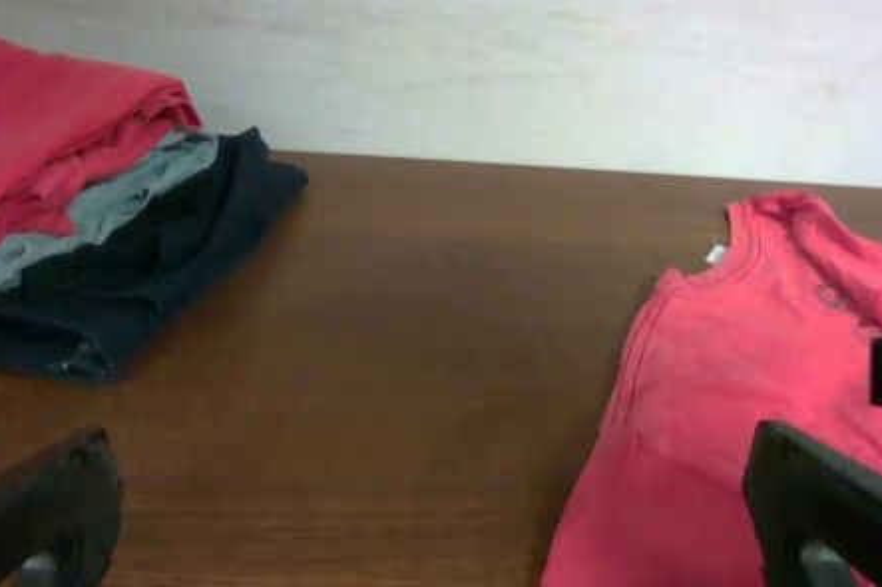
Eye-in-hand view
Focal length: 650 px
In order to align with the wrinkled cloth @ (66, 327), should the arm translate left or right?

Left.

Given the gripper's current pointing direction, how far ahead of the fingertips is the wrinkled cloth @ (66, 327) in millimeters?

207 mm.

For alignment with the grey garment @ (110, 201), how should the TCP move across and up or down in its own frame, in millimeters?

204 mm left / 88 mm down.

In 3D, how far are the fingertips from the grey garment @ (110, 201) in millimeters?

369 mm.

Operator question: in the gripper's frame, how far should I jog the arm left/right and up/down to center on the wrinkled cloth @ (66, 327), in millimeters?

194 mm left / 121 mm down.

